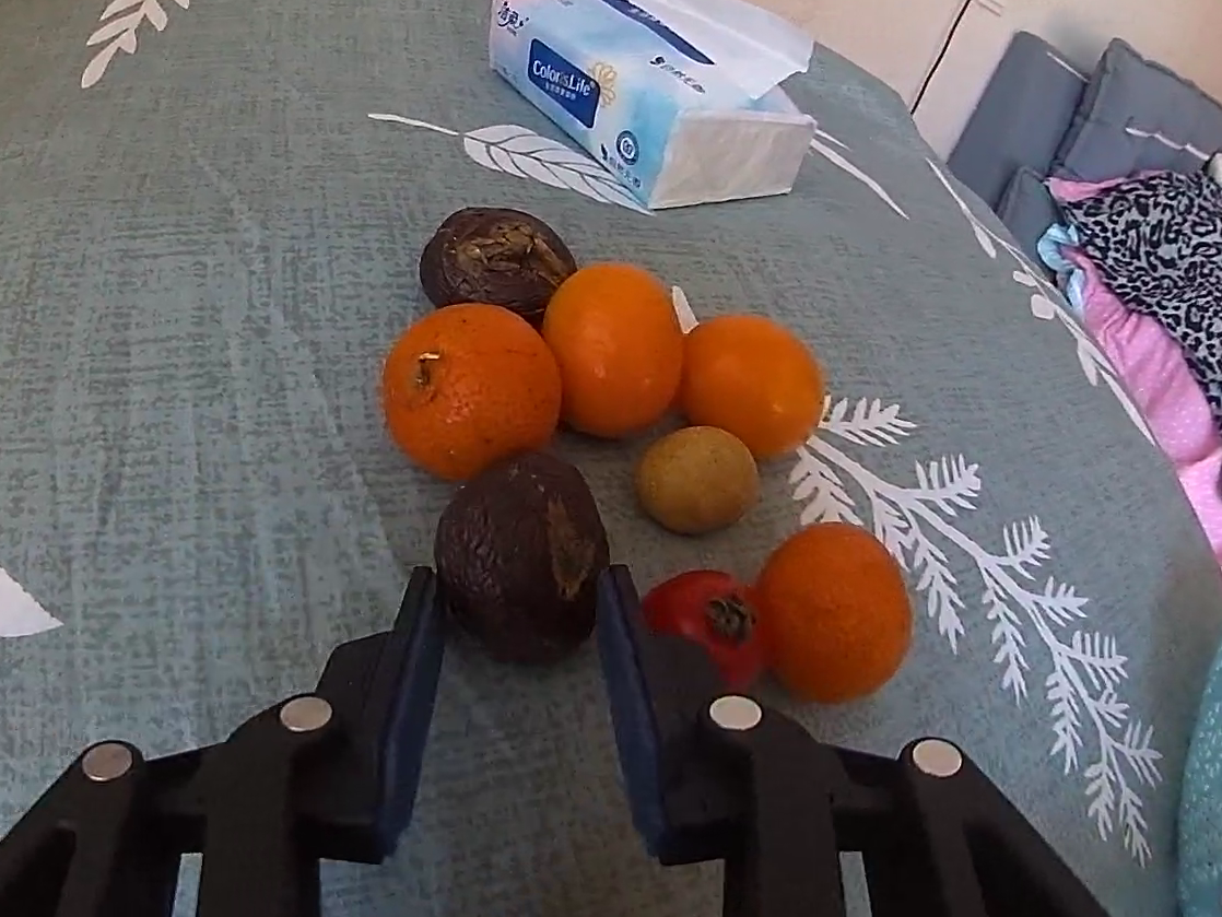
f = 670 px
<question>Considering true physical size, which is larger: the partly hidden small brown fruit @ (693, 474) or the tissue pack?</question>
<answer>The tissue pack</answer>
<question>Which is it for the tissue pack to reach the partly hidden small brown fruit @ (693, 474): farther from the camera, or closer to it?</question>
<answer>Closer</answer>
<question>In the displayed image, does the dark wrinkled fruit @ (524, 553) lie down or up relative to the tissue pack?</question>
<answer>Down</answer>
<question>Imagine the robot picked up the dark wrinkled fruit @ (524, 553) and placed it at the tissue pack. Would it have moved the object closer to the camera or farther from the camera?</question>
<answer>Farther</answer>
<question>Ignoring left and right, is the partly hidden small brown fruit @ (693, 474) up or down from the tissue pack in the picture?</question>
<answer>Down</answer>
